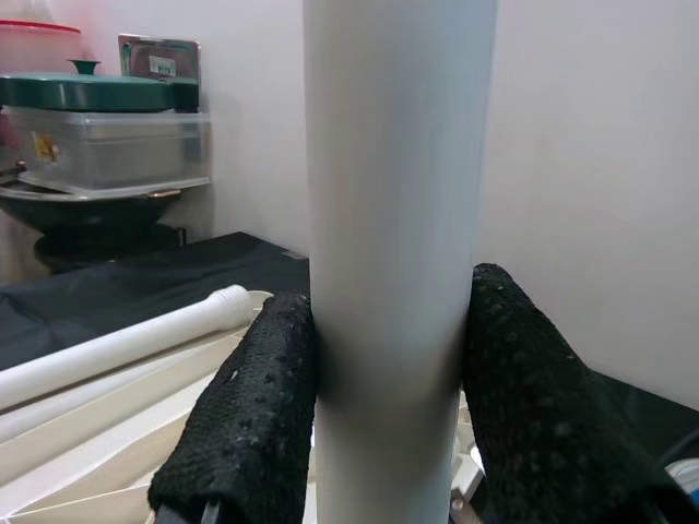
depth of the spot at (x=428, y=110):
6.6 cm.
distance camera to the spot at (x=298, y=447):
6.5 cm.
the spot at (x=411, y=433) z-depth:
8.5 cm.
further back: the spot at (x=644, y=373) or the spot at (x=305, y=335):
The spot at (x=644, y=373).
